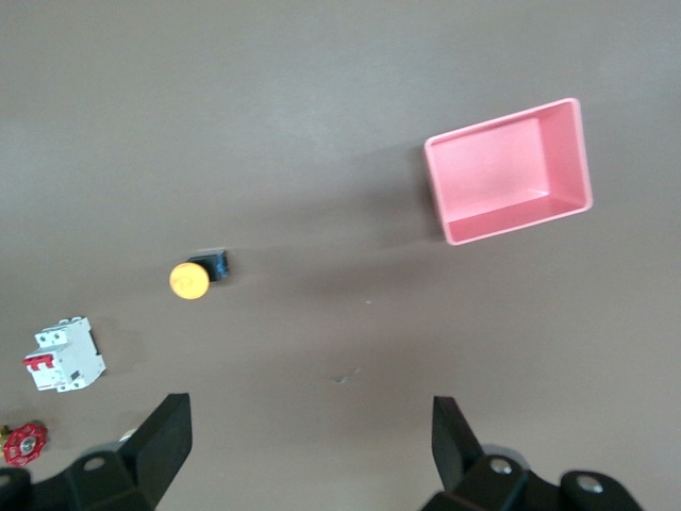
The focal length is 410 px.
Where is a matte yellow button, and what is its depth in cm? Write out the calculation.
Location: (189, 281)
Edges: (175, 266), (203, 294)
Size in the image = √((203 - 175)² + (294 - 266)²) = 40 px
Actual size ≈ 3.9 cm
Distance from the camera = focal length × actual size / size in the image = 410 × 3.9 / 40 = 40.0 cm
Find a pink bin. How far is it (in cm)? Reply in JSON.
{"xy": [509, 172], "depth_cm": 46.2}
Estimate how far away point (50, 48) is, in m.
0.438
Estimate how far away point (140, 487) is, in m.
0.113
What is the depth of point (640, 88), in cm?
44.0
